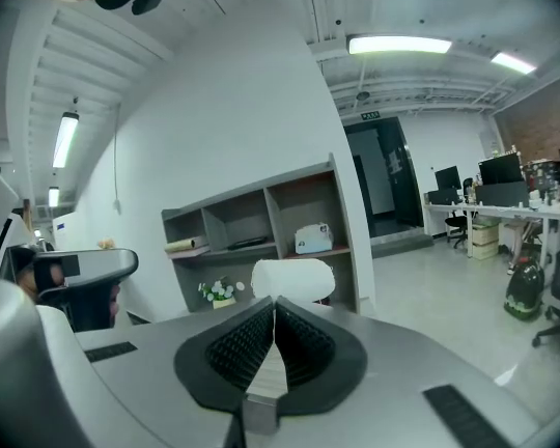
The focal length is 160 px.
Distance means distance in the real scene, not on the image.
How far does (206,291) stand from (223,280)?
10.4 cm

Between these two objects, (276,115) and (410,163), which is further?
(410,163)

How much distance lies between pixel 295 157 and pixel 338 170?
0.184m

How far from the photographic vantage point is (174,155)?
769mm

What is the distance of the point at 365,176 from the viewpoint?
314.3cm

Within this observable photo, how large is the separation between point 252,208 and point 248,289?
1.342ft

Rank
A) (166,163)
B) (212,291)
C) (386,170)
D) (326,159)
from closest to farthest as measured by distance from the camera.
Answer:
(326,159) < (212,291) < (166,163) < (386,170)

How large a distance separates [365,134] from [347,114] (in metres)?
1.030

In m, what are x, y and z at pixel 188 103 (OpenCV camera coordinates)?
(-0.554, -0.723, 0.705)

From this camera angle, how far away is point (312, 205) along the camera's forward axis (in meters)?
0.614

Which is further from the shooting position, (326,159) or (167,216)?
(167,216)

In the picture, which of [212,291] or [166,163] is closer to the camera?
[212,291]

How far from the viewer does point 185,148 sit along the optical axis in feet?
2.437

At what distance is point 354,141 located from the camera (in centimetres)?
308.7

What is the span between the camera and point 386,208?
311.0cm

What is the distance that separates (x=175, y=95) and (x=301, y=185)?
41.16 inches

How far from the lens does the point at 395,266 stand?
209.2cm

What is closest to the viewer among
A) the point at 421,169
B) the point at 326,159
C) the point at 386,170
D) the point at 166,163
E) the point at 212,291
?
the point at 326,159

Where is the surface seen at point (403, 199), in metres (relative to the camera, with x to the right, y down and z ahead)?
(2.605, -0.496, 2.736)

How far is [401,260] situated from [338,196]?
2.571 meters

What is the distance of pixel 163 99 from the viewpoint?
2.496 ft

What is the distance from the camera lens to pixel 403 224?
2.815 meters

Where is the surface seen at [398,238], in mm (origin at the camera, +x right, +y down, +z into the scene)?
(2289, 285, 2572)
